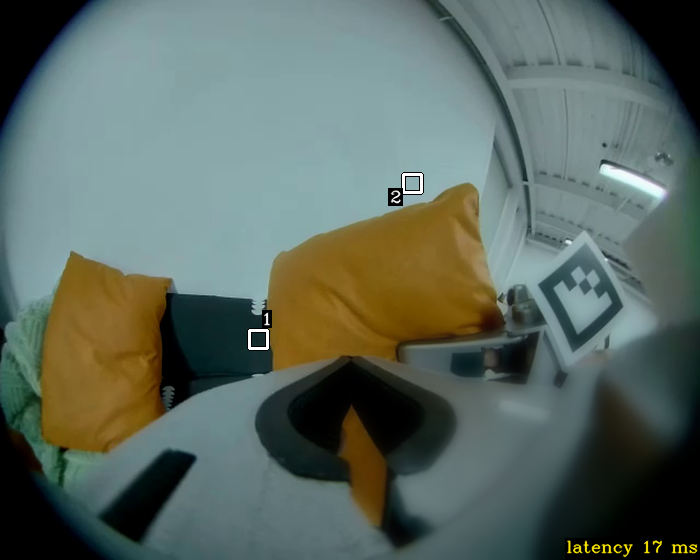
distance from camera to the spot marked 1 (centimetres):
57.2
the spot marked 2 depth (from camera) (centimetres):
71.3
